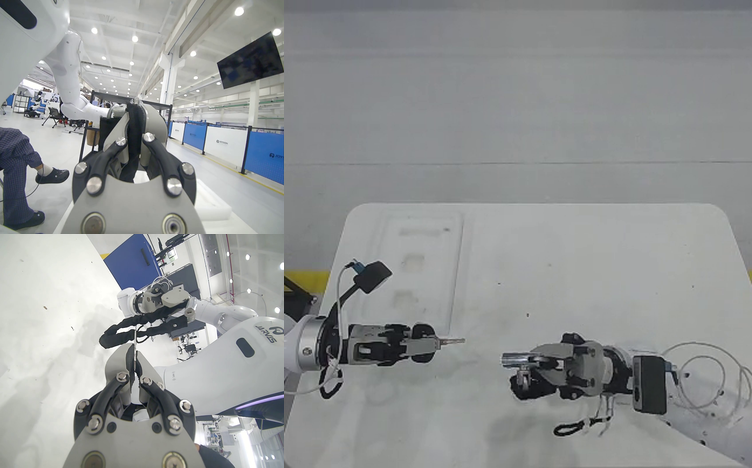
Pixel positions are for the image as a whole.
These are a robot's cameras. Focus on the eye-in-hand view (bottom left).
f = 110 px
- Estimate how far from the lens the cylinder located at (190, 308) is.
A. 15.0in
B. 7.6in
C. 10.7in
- B. 7.6in
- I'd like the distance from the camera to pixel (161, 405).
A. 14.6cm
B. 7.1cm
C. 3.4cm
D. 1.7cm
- B. 7.1cm
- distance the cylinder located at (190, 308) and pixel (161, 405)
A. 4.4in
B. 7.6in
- B. 7.6in
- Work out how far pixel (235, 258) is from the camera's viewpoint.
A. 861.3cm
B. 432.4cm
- B. 432.4cm
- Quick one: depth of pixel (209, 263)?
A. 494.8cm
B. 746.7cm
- A. 494.8cm
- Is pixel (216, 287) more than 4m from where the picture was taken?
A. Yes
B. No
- A. Yes
